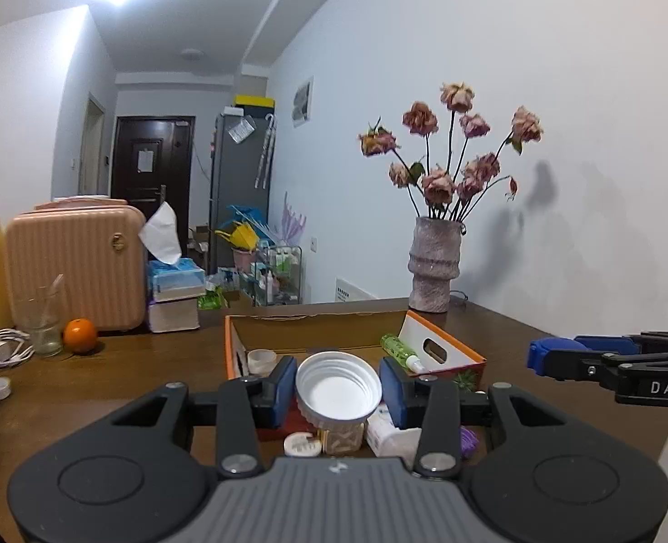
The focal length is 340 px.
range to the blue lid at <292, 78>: no blue lid visible
orange cardboard box position in the image: <450, 340>
the small white cap at <301, 445> camera depth: 32.2 cm
pixel of the green bottle: <399, 348>
pink case (x, y): <76, 263>
